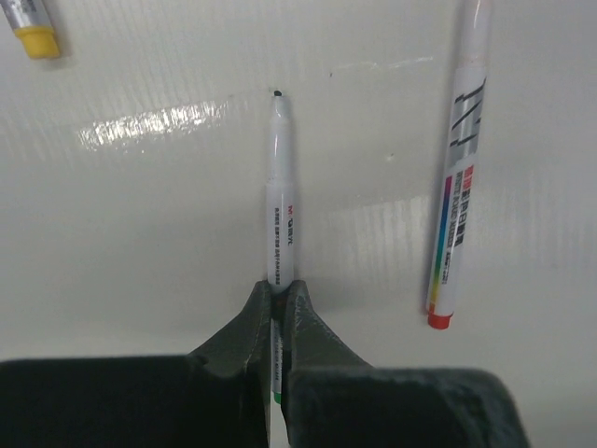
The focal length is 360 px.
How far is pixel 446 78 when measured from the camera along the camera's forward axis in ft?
0.406

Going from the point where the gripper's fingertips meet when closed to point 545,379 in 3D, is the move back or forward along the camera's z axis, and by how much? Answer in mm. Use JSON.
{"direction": "forward", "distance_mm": 23}

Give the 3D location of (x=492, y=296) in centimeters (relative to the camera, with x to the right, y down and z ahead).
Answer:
(8.1, 3.0, 15.4)

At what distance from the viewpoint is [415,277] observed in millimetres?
150

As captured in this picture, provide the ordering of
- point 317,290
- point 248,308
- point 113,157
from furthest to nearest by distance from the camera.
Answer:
point 317,290, point 113,157, point 248,308

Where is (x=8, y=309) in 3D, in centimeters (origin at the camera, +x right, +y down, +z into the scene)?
(-12.4, 3.5, 15.1)

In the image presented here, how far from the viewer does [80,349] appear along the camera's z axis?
0.159 metres

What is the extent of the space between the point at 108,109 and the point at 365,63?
9.0cm

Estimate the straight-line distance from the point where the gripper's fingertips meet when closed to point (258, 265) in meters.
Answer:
0.014

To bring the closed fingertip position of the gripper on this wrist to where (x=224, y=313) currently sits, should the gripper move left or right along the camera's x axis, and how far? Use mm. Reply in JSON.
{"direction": "left", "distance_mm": 25}

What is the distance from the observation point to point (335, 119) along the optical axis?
0.128m

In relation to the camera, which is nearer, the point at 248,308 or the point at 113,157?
the point at 248,308

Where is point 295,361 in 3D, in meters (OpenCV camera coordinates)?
(-0.002, 0.027, 0.074)

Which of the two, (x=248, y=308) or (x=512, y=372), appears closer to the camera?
(x=248, y=308)

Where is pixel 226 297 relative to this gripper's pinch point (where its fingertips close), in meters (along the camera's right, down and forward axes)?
(-0.024, 0.004, 0.003)

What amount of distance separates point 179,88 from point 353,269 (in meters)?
0.093

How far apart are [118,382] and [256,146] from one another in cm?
10.7

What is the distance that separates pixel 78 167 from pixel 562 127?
17.7cm

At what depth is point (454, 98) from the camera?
0.403ft

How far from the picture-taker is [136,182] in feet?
0.439

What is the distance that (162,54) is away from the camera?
0.119 meters

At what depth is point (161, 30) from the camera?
0.117 meters

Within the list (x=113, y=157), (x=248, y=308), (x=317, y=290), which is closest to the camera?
(x=248, y=308)

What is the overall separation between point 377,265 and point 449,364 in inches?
2.50

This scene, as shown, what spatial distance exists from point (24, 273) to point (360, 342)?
0.469 ft

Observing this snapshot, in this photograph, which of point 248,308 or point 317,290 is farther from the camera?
point 317,290

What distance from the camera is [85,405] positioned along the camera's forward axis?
0.031 meters
